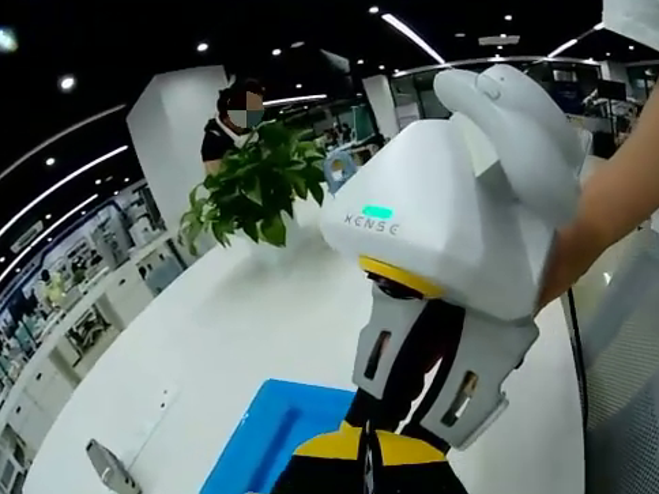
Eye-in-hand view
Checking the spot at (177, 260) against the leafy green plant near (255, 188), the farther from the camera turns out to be the spot at (177, 260).
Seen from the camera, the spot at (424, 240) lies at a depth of 2.4 inches.
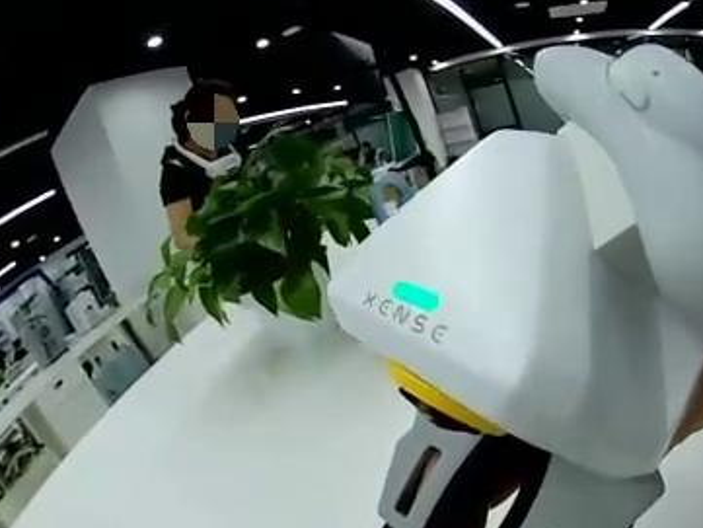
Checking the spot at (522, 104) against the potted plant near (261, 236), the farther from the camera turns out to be the spot at (522, 104).
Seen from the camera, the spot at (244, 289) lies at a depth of 22.8 inches.
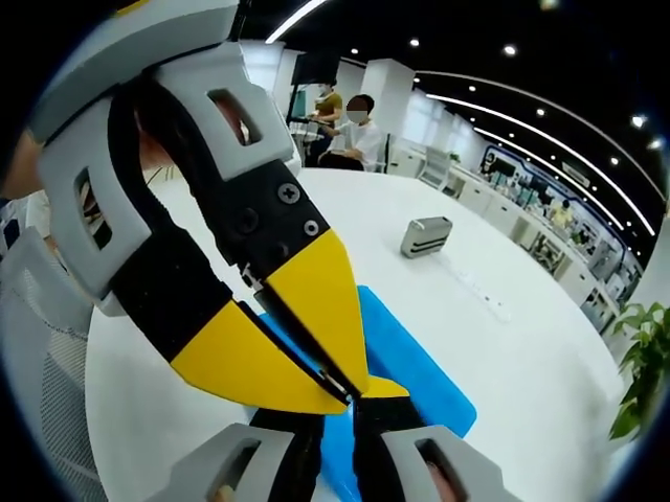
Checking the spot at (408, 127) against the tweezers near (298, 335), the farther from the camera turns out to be the spot at (408, 127).
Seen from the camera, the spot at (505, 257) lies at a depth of 20.7 inches.
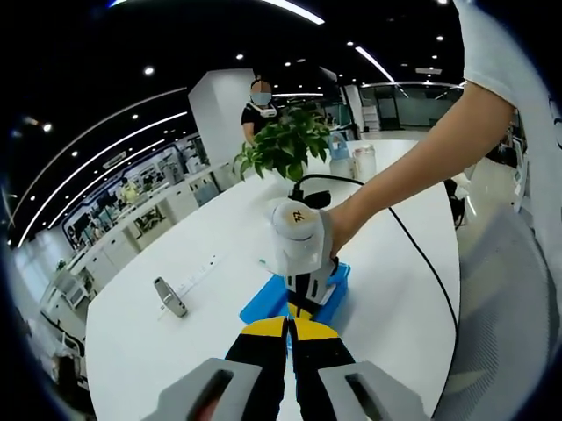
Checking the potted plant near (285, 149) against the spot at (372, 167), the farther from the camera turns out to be the spot at (372, 167).
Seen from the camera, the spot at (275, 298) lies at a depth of 12.7 inches.
